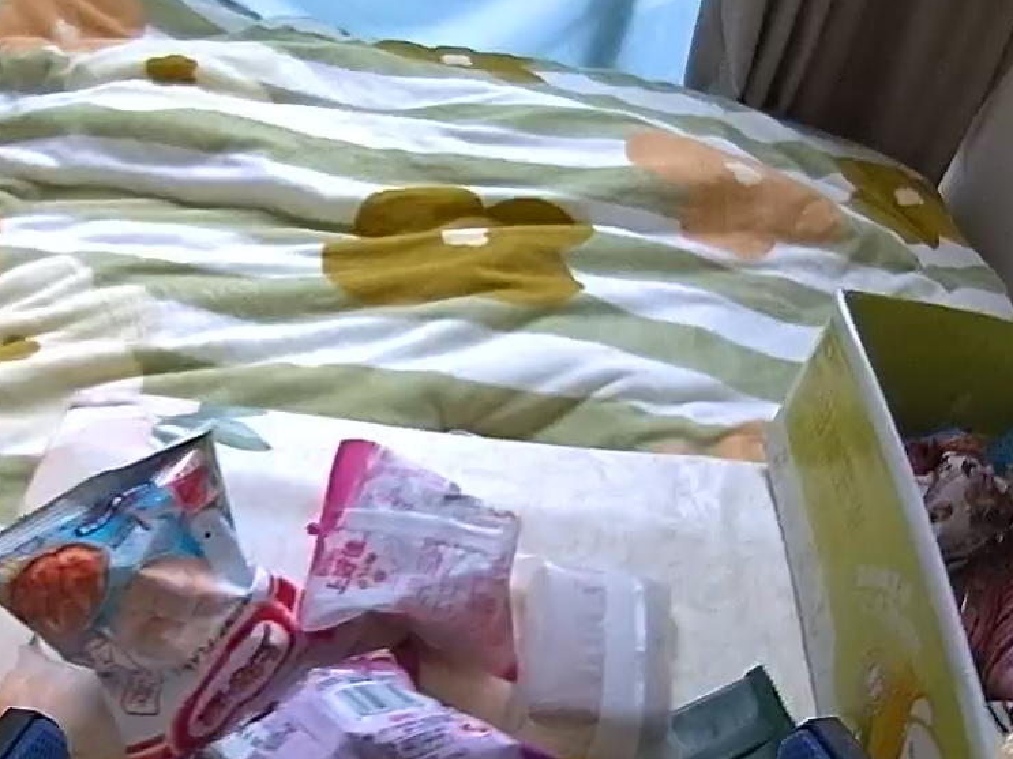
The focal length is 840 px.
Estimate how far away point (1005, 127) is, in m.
1.105
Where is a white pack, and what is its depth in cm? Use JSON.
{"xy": [592, 658], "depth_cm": 33.8}
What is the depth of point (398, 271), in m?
0.792
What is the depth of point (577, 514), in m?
0.430
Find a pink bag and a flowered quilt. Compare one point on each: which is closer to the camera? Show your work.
Pink bag: pixel (415, 563), depth ≈ 34.0 cm
Flowered quilt: pixel (224, 195), depth ≈ 85.5 cm
Compare the depths: 34.0 < 85.5
Closer: pink bag
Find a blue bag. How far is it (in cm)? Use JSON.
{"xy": [115, 577], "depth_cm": 28.4}
